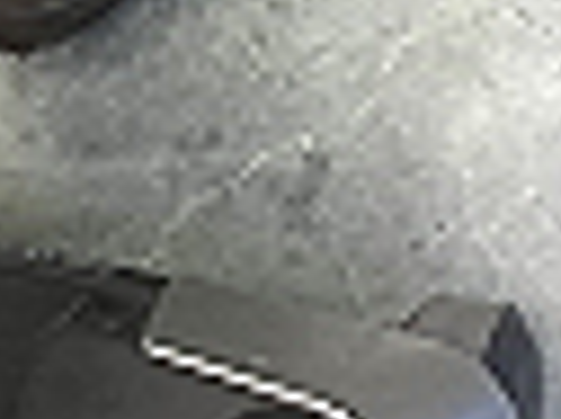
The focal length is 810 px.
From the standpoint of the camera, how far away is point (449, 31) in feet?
2.009

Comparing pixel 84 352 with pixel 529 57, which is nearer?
pixel 84 352

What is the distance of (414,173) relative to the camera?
2.053 ft

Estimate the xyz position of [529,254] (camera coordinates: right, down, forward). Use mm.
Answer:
(181, 32, 582)

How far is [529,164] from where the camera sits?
58.2 cm

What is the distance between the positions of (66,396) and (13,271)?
146mm

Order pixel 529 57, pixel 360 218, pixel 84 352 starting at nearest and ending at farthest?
pixel 84 352 < pixel 529 57 < pixel 360 218

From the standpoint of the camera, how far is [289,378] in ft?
1.281

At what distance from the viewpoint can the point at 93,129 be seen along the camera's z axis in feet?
2.599

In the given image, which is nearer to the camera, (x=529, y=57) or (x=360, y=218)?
(x=529, y=57)

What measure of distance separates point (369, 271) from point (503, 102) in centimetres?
16.9

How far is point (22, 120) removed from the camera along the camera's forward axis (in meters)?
0.844

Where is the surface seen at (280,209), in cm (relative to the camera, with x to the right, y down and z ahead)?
(0.1, -0.1, 68.5)

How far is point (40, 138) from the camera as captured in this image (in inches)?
32.67

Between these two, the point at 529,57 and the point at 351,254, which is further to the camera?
the point at 351,254

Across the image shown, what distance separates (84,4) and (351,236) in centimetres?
30.1

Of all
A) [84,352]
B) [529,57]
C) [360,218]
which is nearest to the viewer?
[84,352]

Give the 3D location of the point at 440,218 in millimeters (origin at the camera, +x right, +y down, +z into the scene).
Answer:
(123, 6, 615)

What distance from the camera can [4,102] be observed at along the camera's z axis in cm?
85.9

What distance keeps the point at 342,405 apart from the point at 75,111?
0.529 metres

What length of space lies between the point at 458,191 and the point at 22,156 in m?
0.468

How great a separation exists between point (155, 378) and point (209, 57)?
0.379 meters

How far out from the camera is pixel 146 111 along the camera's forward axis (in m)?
0.758
